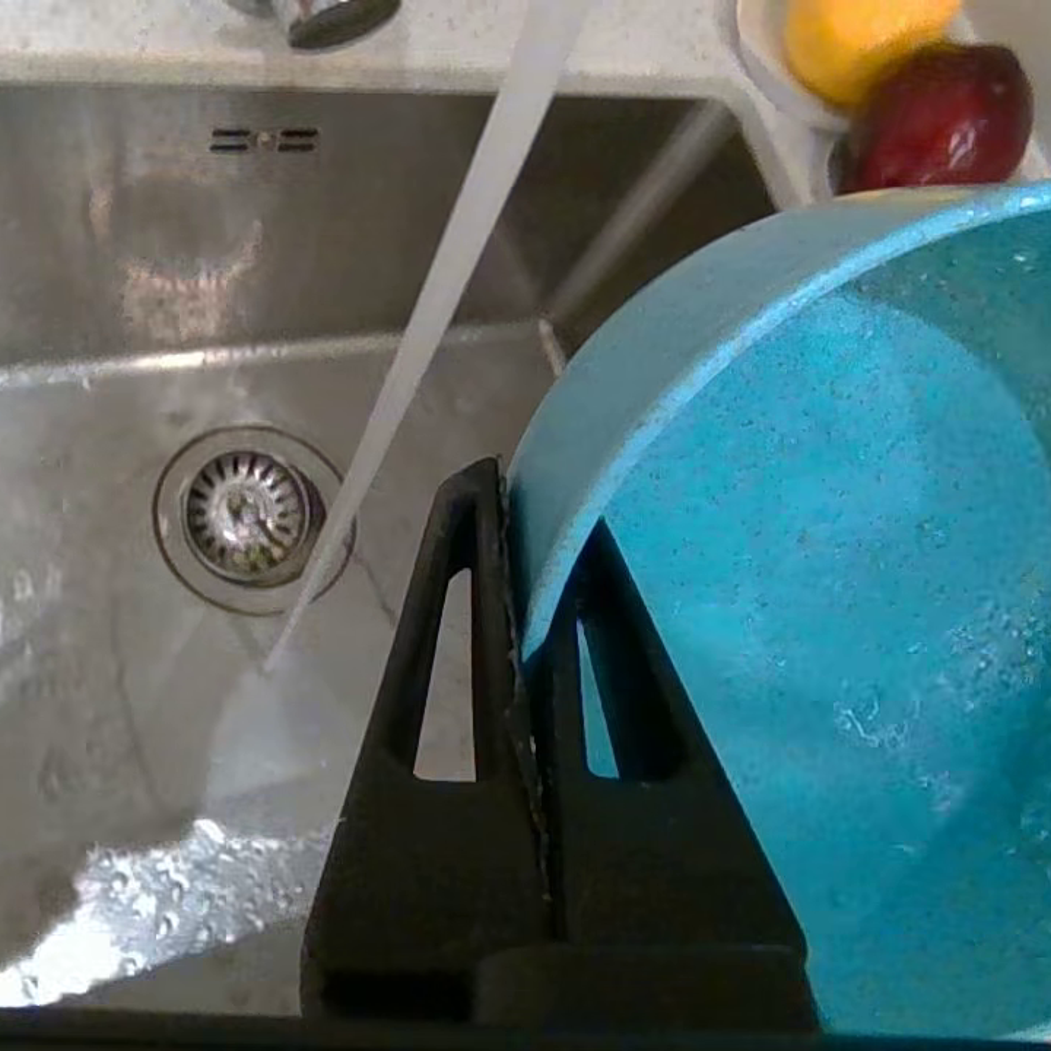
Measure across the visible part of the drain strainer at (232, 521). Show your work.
Actual size ≈ 10.9 cm
Endpoints: (203, 595), (270, 429)
Size in the image = √((270 − 203)² + (595 − 429)²) = 179 px
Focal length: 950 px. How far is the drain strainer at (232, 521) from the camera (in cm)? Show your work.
Distance from the camera = focal length × actual size / size in the image = 950 × 10.9 / 179 = 57.8 cm
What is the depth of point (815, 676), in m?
0.189
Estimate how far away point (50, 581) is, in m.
0.512
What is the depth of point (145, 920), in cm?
46.4
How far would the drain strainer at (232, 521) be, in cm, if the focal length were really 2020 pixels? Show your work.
Distance from the camera = focal length × actual size / size in the image = 2020 × 10.9 / 179 = 123.0 cm
